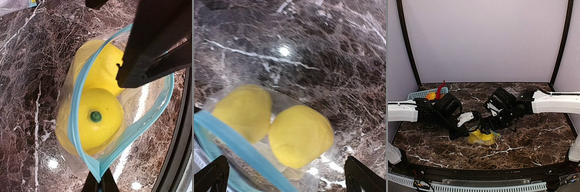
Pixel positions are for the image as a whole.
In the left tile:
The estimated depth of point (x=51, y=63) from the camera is 21 centimetres.
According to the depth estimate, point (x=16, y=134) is 19 centimetres from the camera.
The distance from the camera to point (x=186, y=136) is 21 centimetres.
